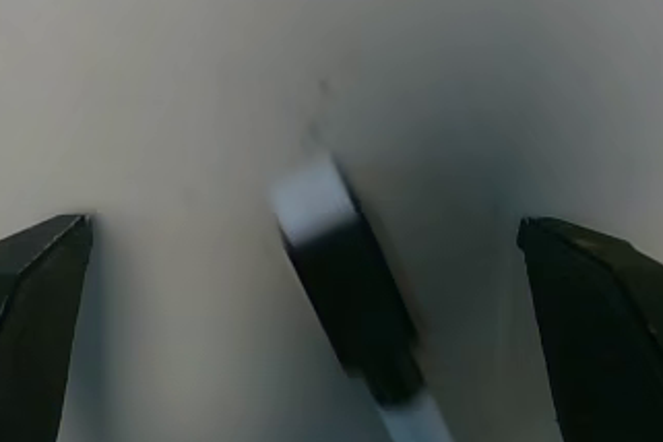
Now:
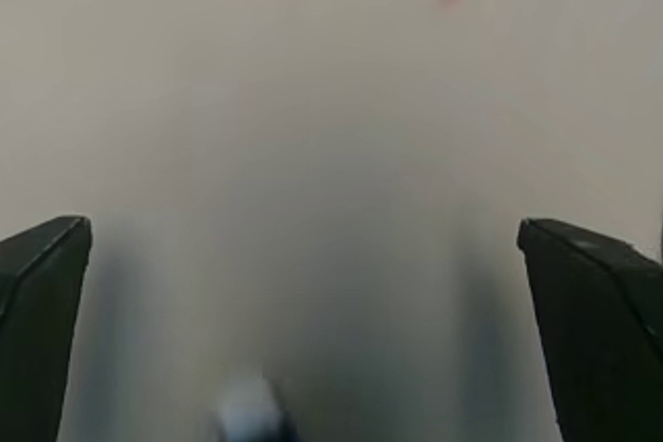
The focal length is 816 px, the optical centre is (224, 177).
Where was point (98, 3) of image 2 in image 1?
out of view
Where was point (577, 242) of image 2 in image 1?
on the gripper
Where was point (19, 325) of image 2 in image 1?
on the gripper
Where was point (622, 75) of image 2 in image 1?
out of view
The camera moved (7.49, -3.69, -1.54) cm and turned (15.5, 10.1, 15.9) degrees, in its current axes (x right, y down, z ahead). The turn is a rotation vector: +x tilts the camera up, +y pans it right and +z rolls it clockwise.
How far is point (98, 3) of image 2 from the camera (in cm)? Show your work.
Same point in image 1: out of view, so can't triangulate
Estimated depth ≈ 14.9 cm
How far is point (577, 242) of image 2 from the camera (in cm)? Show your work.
Same point in image 1: it moves with the camera, so can't triangulate
Estimated depth ≈ 10.8 cm
